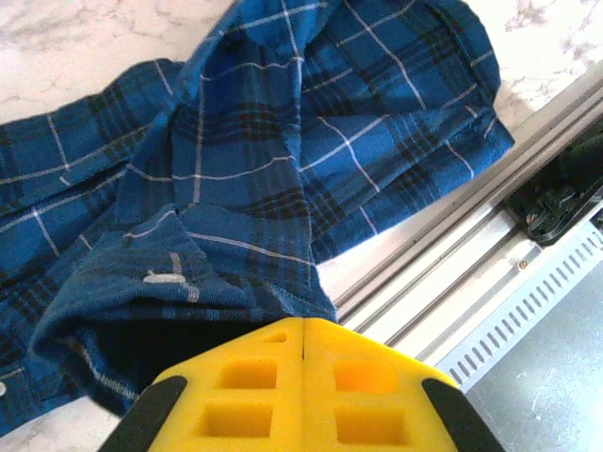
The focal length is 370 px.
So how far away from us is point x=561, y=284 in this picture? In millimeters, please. Somewhere near 397 millimeters.
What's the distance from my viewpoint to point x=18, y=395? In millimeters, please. The depth is 317 millimeters.
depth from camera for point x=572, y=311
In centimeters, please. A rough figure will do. That's 39 centimeters.
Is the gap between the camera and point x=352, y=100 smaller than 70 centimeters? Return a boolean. true
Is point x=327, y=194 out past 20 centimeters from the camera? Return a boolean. true
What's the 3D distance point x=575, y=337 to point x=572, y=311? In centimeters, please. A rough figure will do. Roughly 3 centimeters in a straight line.
